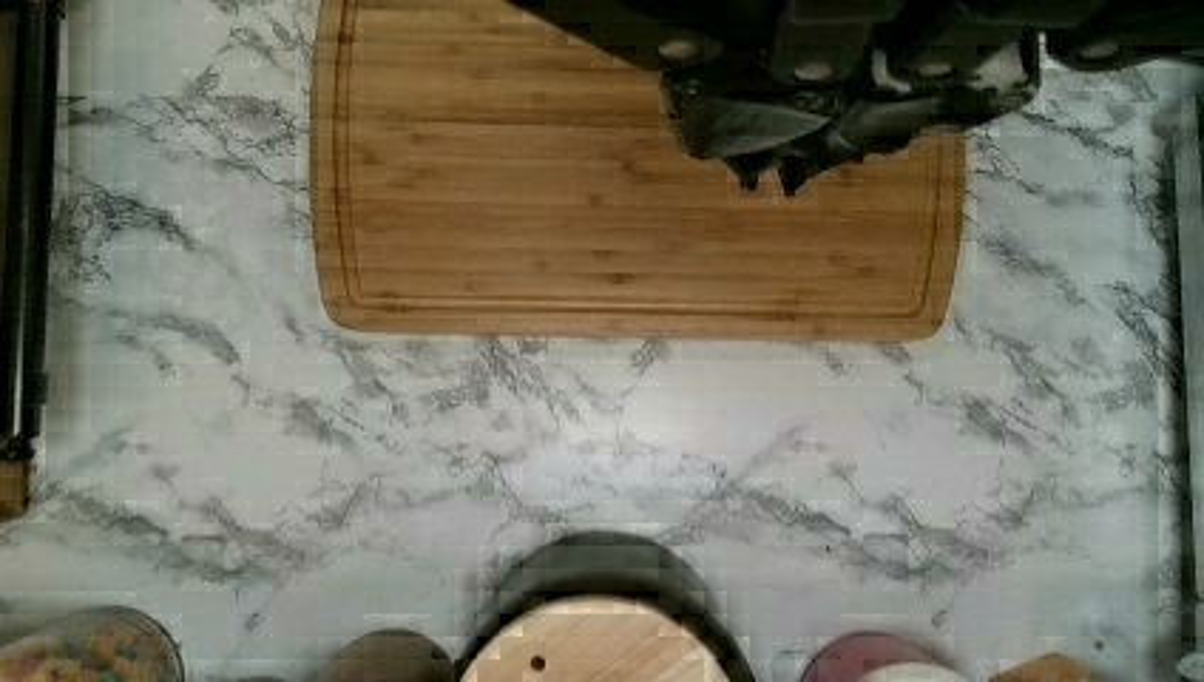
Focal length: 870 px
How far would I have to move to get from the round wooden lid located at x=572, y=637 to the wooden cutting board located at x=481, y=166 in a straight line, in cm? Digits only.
31.3

